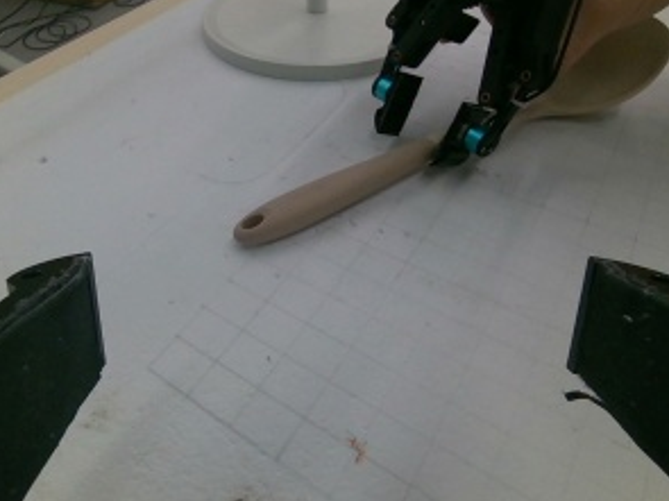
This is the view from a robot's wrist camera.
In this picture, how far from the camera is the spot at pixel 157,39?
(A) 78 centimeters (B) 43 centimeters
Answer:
(B) 43 centimeters
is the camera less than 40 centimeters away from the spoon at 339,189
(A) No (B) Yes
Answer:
(B) Yes
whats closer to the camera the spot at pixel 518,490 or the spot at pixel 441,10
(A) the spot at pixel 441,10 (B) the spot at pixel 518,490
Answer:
(B) the spot at pixel 518,490
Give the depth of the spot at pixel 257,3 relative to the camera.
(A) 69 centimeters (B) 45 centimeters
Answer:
(B) 45 centimeters
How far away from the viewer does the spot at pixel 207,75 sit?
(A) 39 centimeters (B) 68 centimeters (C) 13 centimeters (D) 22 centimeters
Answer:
(A) 39 centimeters
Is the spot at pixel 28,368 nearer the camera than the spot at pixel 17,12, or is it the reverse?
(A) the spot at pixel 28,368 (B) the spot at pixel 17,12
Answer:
(A) the spot at pixel 28,368
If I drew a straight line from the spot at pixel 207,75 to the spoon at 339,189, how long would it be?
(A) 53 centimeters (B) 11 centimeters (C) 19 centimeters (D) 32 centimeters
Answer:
(C) 19 centimeters
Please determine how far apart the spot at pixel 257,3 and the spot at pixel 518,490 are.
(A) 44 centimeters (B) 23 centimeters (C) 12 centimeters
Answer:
(A) 44 centimeters
